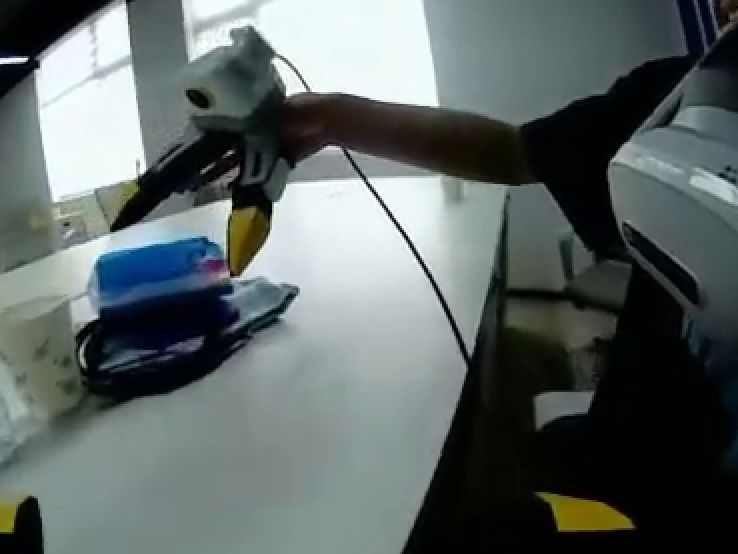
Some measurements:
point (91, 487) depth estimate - 0.18 meters
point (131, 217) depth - 0.37 meters
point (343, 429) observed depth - 0.24 meters
